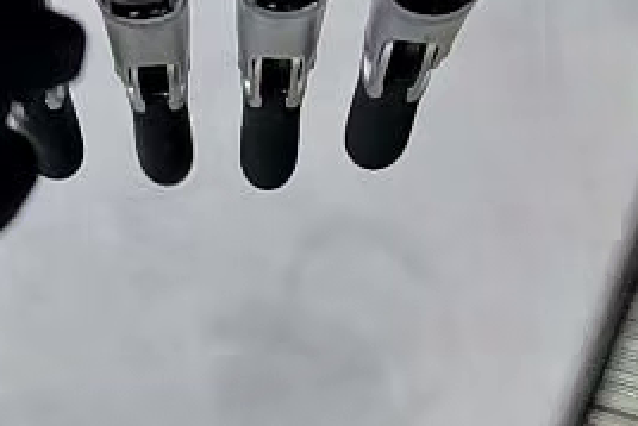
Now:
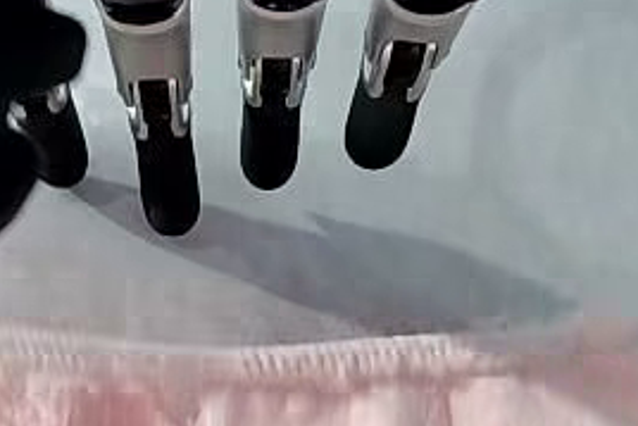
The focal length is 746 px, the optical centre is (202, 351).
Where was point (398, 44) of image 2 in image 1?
on the gripper
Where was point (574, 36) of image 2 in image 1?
out of view
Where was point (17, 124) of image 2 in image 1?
on the gripper
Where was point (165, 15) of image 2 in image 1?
on the gripper
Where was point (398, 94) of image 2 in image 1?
on the gripper
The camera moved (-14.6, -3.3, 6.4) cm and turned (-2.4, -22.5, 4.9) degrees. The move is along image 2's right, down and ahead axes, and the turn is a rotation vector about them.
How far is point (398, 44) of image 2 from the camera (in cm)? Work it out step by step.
Same point in image 1: it moves with the camera, so can't triangulate
Depth by eye: about 13.5 cm
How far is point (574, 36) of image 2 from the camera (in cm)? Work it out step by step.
Same point in image 1: out of view, so can't triangulate
Depth by eye: about 22.2 cm
